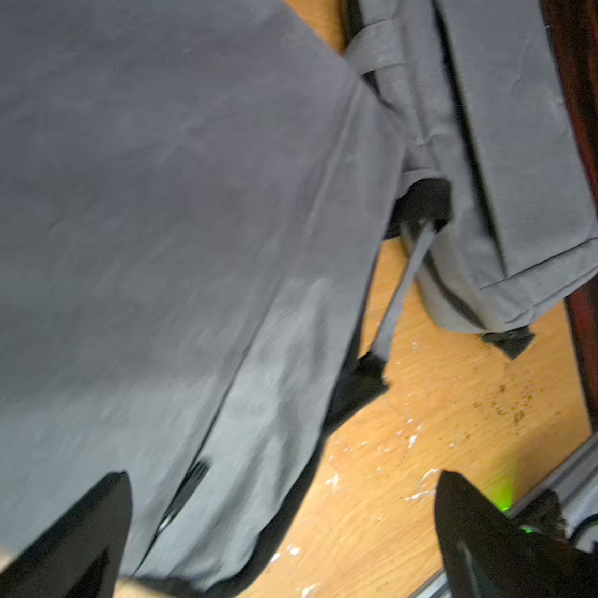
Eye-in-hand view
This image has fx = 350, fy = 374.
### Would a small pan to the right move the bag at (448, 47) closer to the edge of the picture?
no

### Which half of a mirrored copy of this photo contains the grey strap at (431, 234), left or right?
left

